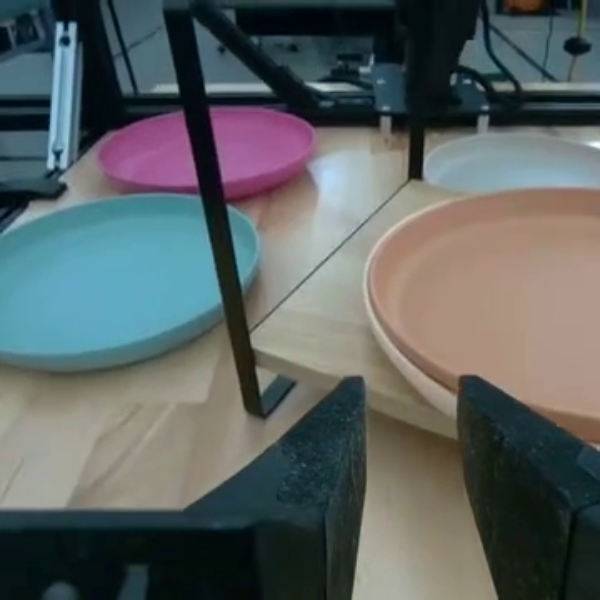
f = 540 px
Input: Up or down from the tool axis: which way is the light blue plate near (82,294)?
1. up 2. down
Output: 2.
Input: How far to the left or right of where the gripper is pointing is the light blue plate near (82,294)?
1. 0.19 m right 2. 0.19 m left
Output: 2.
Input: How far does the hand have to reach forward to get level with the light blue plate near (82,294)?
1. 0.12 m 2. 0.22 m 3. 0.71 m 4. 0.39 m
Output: 2.
